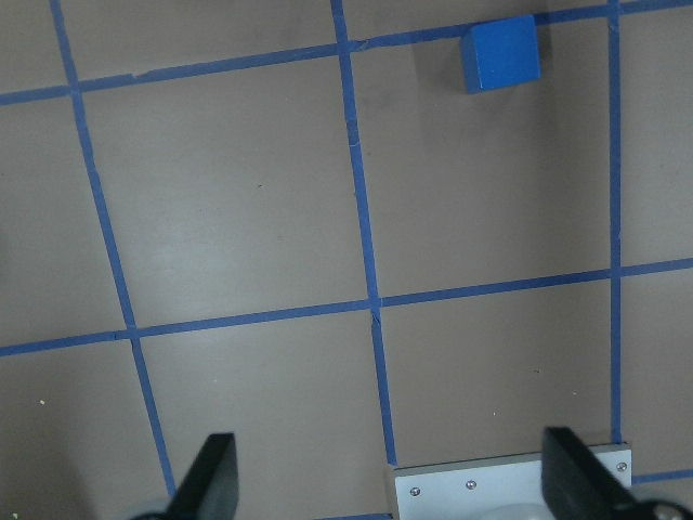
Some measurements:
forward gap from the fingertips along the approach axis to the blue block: 0.263 m
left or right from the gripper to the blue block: Right
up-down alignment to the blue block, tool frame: Up: 0.197 m
